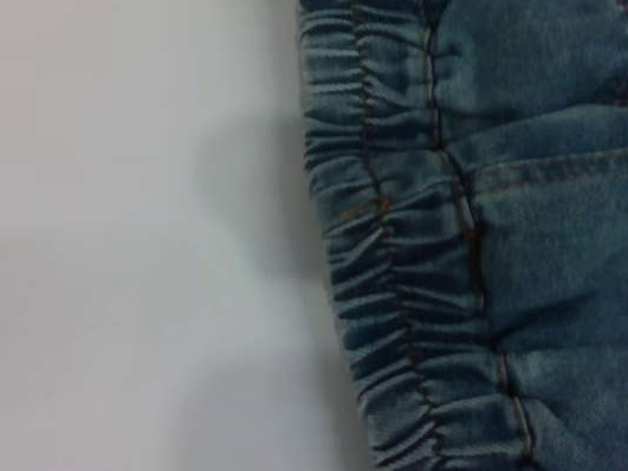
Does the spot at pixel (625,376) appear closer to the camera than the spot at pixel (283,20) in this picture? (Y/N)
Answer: Y
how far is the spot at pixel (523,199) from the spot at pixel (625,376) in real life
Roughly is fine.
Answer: It comes to 6cm.
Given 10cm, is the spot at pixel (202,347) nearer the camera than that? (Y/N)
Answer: N
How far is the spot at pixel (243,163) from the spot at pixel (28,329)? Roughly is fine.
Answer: ~8cm
